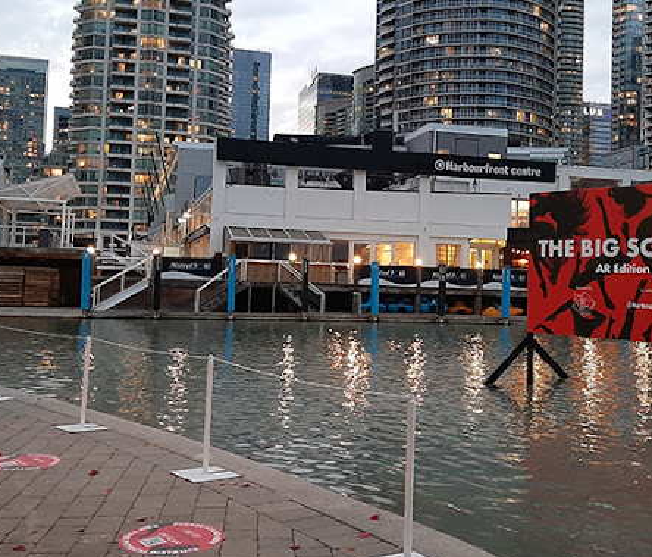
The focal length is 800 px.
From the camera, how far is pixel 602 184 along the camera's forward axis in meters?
61.4

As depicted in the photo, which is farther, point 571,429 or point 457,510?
point 571,429

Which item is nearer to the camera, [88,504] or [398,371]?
[88,504]

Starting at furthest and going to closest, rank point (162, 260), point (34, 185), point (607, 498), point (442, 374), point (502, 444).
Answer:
point (34, 185) → point (162, 260) → point (442, 374) → point (502, 444) → point (607, 498)

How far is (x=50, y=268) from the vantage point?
37910mm

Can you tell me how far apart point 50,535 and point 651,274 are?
34.8ft

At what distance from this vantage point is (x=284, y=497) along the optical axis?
21.8 ft

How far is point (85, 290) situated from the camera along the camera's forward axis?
3306 cm

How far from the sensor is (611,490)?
7.92 meters

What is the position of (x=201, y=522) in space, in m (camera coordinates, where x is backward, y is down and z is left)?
(-5.94, 1.77, 0.90)

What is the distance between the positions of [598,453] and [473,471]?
1991 millimetres

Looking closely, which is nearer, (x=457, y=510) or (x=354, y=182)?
(x=457, y=510)

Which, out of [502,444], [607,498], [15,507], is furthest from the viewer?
[502,444]

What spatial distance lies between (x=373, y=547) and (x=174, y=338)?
66.1ft

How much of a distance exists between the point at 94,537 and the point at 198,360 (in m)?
13.3

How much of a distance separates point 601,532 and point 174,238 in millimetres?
67696

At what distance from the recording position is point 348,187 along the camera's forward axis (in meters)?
50.3

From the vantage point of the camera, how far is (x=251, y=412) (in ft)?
39.5

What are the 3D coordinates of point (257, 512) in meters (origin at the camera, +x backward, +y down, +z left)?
(-6.24, 1.78, 0.52)

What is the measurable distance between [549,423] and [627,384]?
551 centimetres

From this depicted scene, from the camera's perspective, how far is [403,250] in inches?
1912

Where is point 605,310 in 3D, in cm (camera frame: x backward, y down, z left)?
(-1372, 56, -485)

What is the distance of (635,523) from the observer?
22.3 ft
